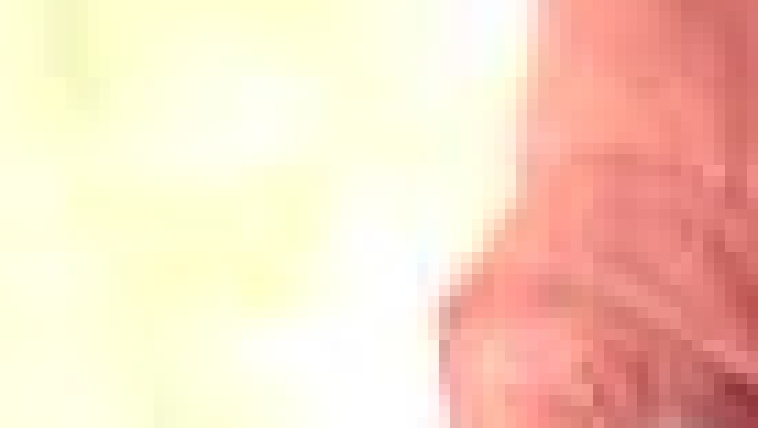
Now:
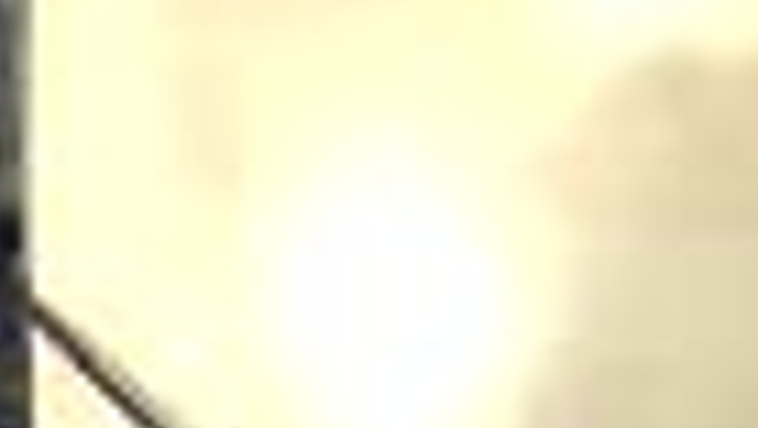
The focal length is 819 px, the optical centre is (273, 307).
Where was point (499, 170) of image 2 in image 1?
out of view
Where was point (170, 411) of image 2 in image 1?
out of view
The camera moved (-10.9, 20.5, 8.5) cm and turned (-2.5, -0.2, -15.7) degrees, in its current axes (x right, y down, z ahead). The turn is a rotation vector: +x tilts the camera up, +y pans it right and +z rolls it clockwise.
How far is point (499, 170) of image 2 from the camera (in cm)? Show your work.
Same point in image 1: out of view, so can't triangulate
Estimated depth ~ 23.1 cm
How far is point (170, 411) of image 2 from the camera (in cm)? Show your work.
Same point in image 1: out of view, so can't triangulate
Estimated depth ~ 29.5 cm
